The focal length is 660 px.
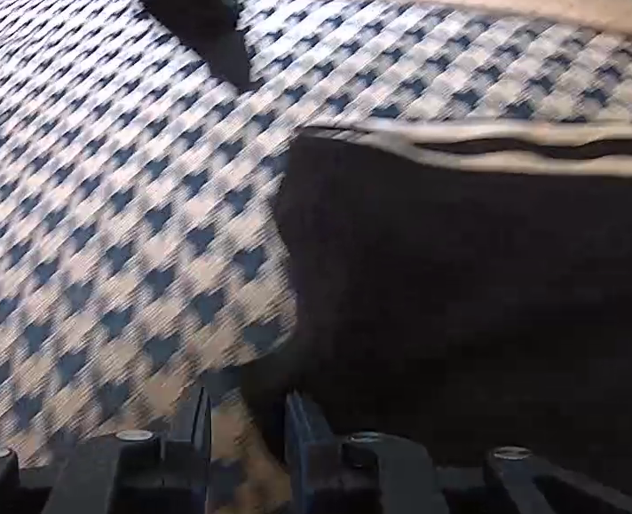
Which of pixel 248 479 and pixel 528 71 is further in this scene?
pixel 528 71

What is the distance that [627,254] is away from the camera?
17.3 cm

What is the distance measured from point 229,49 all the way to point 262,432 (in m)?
0.10

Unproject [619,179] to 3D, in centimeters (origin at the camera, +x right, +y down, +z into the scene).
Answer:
(9.9, -2.4, 19.7)

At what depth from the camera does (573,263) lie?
0.17 meters

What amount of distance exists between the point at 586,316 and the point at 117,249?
16.7 cm

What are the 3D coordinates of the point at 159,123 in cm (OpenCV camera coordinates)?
(-7.3, -6.3, 30.0)

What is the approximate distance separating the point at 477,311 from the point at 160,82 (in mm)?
226

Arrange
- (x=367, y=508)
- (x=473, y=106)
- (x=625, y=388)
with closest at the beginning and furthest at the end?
(x=367, y=508) → (x=625, y=388) → (x=473, y=106)

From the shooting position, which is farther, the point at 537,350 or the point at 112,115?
the point at 112,115

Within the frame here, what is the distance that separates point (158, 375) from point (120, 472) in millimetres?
118

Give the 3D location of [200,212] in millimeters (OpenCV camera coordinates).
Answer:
(-43, -17, 246)

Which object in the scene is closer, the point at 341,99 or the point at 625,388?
the point at 625,388

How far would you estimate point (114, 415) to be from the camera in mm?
188

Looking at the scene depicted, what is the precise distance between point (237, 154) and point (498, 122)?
0.10 metres

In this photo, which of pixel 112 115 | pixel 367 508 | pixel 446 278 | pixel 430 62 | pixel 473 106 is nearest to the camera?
pixel 367 508

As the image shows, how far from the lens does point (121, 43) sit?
1.249 ft

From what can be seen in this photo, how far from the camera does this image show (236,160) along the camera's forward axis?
264mm

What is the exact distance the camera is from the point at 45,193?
284 millimetres

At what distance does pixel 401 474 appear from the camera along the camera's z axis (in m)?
0.08

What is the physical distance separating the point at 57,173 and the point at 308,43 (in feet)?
0.46

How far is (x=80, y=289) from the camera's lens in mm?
232

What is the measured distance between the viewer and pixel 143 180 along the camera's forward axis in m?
0.27
